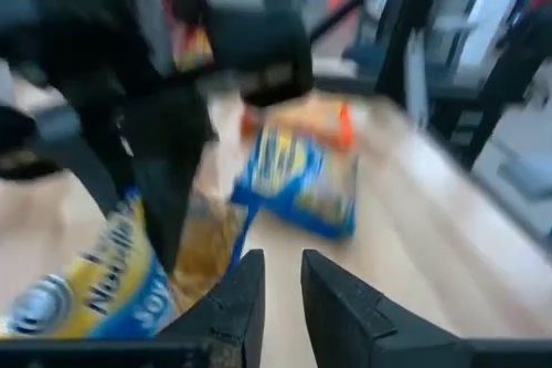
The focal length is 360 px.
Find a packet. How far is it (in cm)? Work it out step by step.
Pixel: (296, 181)
Opposite edges: (248, 160), (354, 201)
Size in the image = √((354 - 248)² + (201 - 160)²) = 114 px
Actual size ≈ 11.2 cm
Depth = focal length · actual size / size in the image = 360 · 11.2 / 114 = 35.4 cm
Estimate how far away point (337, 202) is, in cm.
32.4
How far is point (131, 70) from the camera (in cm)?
15.8
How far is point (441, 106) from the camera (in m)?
0.630
